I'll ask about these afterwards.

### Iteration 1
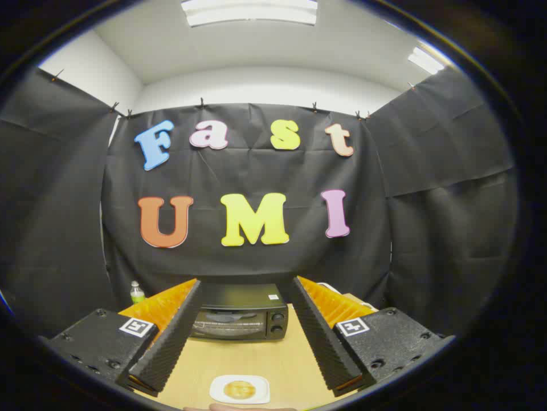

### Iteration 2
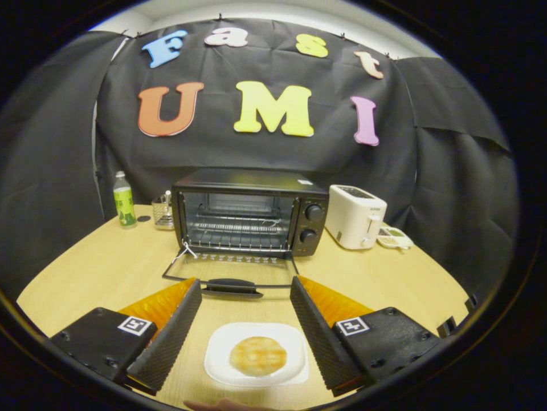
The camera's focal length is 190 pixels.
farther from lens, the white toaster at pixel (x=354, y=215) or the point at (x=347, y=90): The point at (x=347, y=90).
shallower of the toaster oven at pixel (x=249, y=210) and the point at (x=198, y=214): The point at (x=198, y=214).
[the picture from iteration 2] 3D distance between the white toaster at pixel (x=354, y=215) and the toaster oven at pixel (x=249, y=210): 32.7 cm.
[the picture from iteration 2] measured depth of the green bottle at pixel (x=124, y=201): 43.0 cm.
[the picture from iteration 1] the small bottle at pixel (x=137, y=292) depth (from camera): 50.6 cm.
